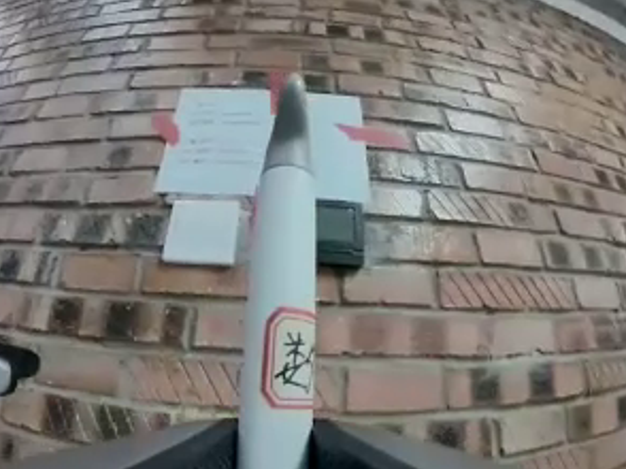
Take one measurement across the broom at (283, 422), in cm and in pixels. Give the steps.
Physical size: about 2.3 cm
Opposite edges: (239, 420), (312, 424)
Apparent size = sqrt((312 - 239)^2 + (424 - 420)^2) = 73 px
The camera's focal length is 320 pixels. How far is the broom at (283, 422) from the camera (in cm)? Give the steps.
Distance = focal length * physical size / apparent size = 320 * 2.3 / 73 = 10.1 cm
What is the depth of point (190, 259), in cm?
38.0
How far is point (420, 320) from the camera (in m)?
0.36
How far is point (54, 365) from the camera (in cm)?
33.6
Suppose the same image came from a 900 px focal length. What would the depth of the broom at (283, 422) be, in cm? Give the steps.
Distance = focal length * physical size / apparent size = 900 * 2.3 / 73 = 28.4 cm
